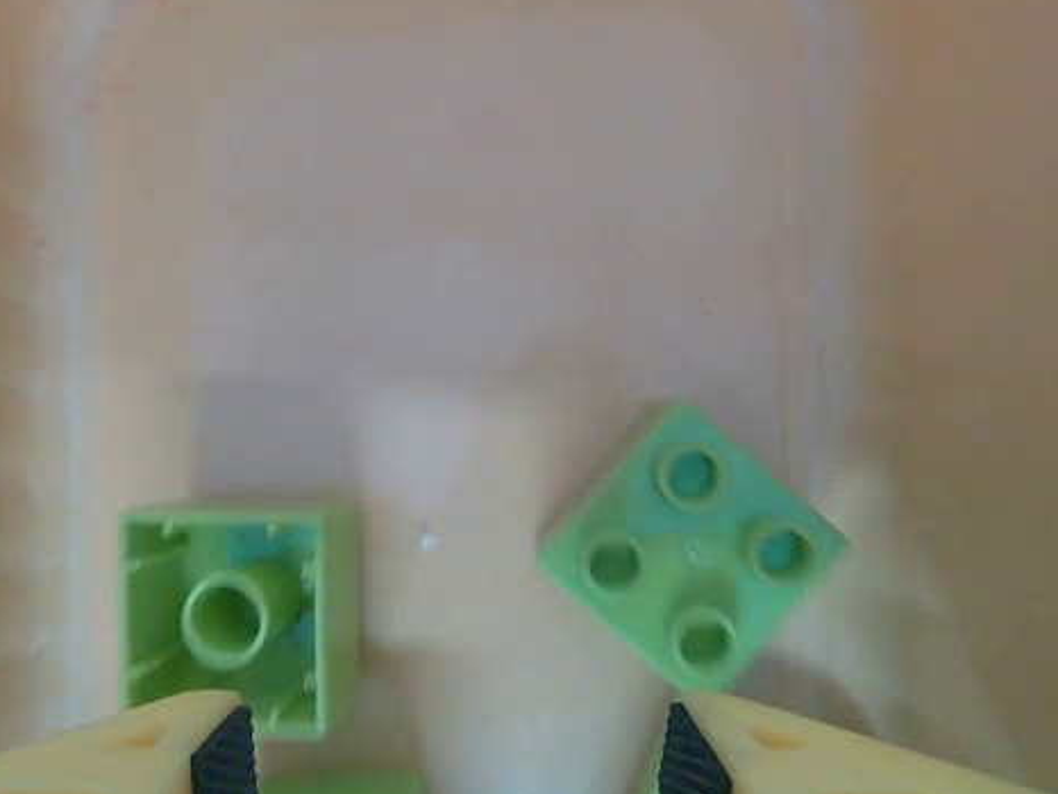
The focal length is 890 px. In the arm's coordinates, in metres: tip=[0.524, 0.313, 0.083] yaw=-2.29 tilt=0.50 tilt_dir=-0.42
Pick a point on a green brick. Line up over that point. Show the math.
Green brick: pixel (689, 547)
Spot straight below the gripper: (506, 622)
Gap right in the image ≈ 0.028 m
Gap up in the image ≈ 0.015 m
Image right, in the arm's axes = (cos(yaw), sin(yaw)) = (cos(-2.29), sin(-2.29)) = (-0.659, -0.752)
Image up, in the arm's axes = (-sin(yaw), cos(yaw)) = (0.752, -0.659)
Move = gap right × image right + gap up × image up = 0.028 × (-0.659, -0.752) + 0.015 × (0.752, -0.659) = (-0.007, -0.031) m
Goal = tip + move = (0.524, 0.313) + (-0.007, -0.031) = (0.517, 0.282) m
Length of the move = √((-0.007)² + (-0.031)²) = 0.032 m
Lined up already (within 0.02 m)? 0.032 ≥ 0.02, so no
